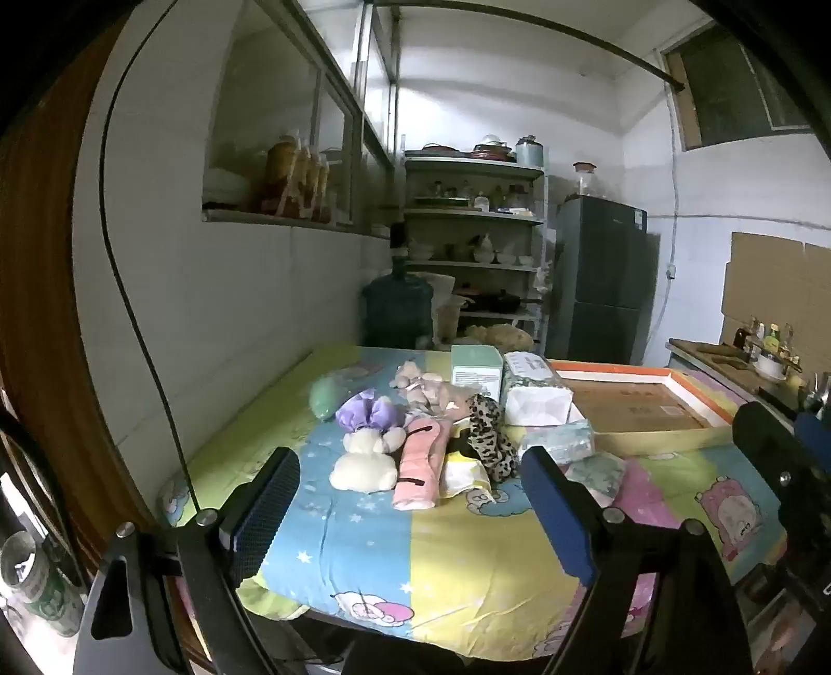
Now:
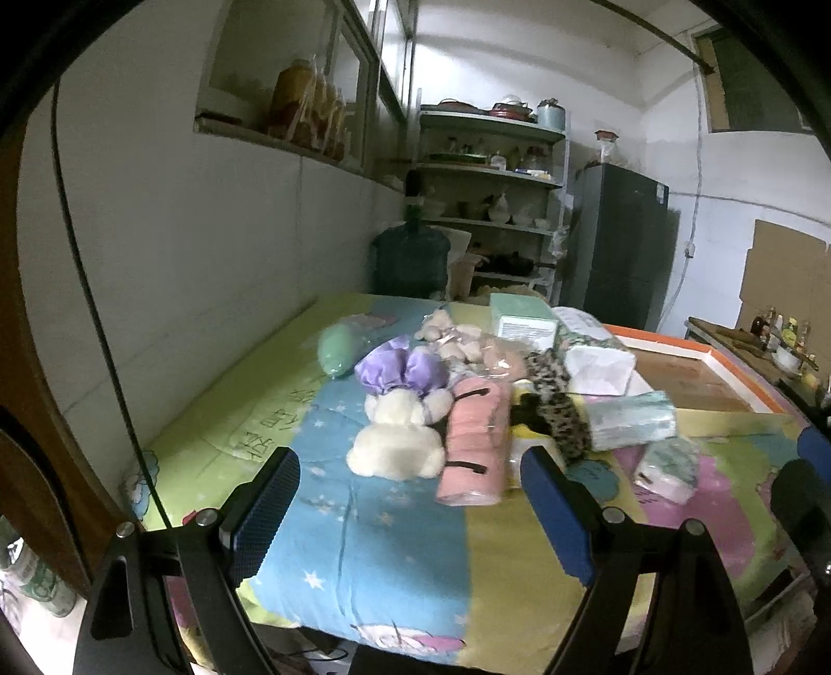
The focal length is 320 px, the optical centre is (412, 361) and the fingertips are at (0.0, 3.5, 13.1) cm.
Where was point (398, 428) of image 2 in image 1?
[364, 456]
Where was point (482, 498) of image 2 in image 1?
[421, 503]
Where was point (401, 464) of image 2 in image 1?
[366, 481]
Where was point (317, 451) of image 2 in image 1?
[310, 474]
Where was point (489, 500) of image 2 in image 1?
[427, 505]
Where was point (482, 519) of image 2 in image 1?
[424, 518]
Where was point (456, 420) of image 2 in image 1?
[407, 449]
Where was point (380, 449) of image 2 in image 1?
[352, 471]
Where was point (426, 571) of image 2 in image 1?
[381, 552]
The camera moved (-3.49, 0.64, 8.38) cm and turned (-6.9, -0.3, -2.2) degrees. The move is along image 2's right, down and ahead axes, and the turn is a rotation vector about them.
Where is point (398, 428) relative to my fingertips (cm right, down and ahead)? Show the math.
Match in image 1: (364, 456)
Lens distortion: too large to triangulate
Estimated depth ≈ 20.0 cm
Right of the camera = (x - centre x) · depth / focal length = (398 - 412) · 20.0 / 320 = -0.9 cm
Down from the camera = (y - centre y) · depth / focal length = (428 - 361) · 20.0 / 320 = 4.2 cm
From the fingertips = (right, down, depth) - fingertips = (-0.9, 4.2, 20.0) - (0.0, 3.5, 13.1) = (-0.9, 0.7, 6.9) cm
If I closed now, would that point be between the fingertips? no
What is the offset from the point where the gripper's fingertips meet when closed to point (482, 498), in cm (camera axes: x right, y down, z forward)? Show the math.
Match in image 1: (421, 503)
Lens distortion: too large to triangulate
Estimated depth ≈ 16.7 cm
Right of the camera ≈ 3.9 cm
Down from the camera ≈ 7.7 cm
From the fingertips = (right, down, depth) - fingertips = (3.9, 7.7, 16.7) - (0.0, 3.5, 13.1) = (3.9, 4.2, 3.6) cm
If I closed now, would that point be between the fingertips? no
